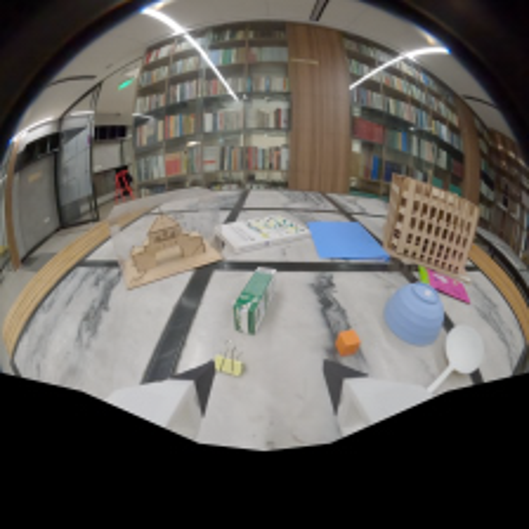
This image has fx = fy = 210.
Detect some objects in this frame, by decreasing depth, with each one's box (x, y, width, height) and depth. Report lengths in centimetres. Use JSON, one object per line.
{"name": "white book", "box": [203, 146, 17, 26], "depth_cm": 197.2}
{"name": "white book", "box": [217, 215, 95, 38], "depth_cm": 70.6}
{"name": "blue folder", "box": [307, 222, 83, 40], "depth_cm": 67.0}
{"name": "wooden castle model", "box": [123, 213, 99, 75], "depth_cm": 48.8}
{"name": "green and white box", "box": [234, 267, 42, 68], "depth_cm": 32.7}
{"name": "blue bowl", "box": [385, 283, 59, 62], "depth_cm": 28.7}
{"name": "orange cube", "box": [335, 328, 26, 29], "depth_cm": 28.1}
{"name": "yellow binder clip", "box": [215, 340, 28, 38], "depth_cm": 26.9}

